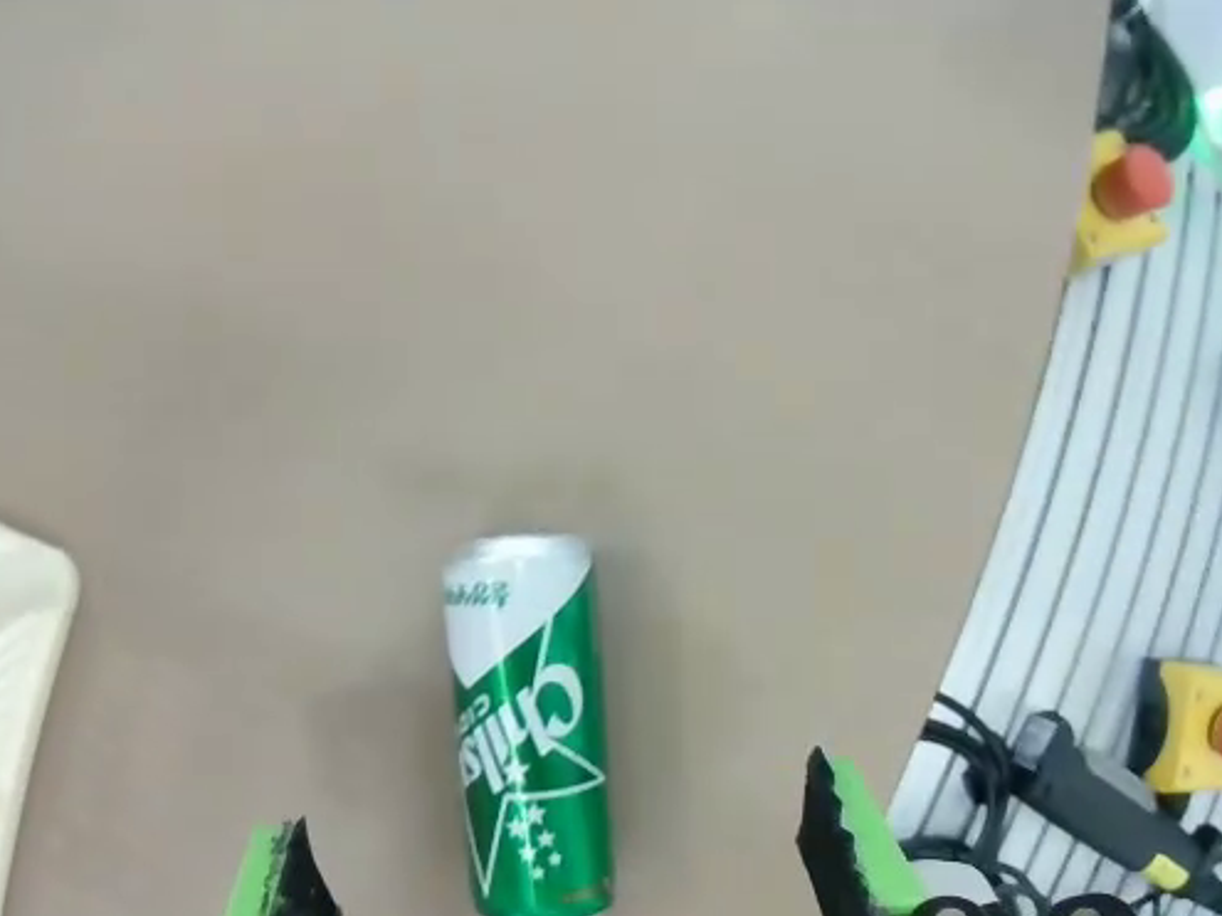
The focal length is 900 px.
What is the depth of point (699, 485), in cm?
33.4
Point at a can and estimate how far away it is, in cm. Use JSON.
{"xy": [517, 591], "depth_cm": 29.0}
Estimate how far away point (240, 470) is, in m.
0.33
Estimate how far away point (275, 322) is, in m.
0.33
